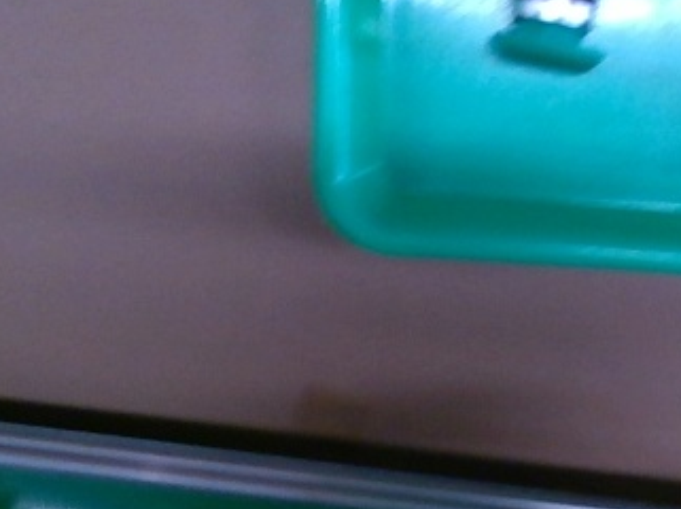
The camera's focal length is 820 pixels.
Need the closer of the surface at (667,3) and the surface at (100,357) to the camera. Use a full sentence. Comparing the surface at (667,3) with the surface at (100,357), the nearer to the camera is the surface at (667,3).
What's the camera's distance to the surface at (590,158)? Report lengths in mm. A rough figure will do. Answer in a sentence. The distance between the camera and the surface at (590,158) comes out to 304 millimeters.
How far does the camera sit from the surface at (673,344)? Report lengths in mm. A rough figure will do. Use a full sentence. Relative to the camera, the surface at (673,344) sits at a depth of 311 millimeters.
